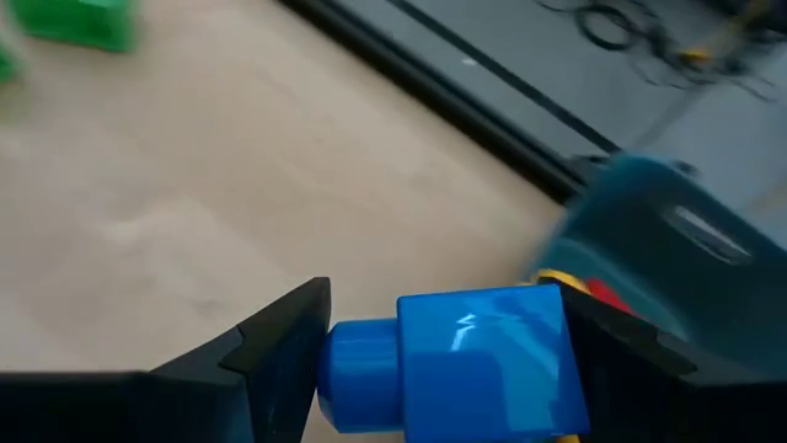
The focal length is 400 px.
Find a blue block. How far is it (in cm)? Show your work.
Pixel: (455, 373)
Edges: (320, 380), (574, 358)
Size in pixels = sqrt((574 - 320)^2 + (380 - 358)^2) = 255 px
Physical size: about 5.5 cm
Depth = focal length * physical size / size in pixels = 400 * 5.5 / 255 = 8.6 cm
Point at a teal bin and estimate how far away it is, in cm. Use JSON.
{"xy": [648, 235], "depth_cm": 24.3}
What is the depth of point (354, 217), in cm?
24.6
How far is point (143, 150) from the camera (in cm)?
23.4
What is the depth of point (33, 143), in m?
0.22
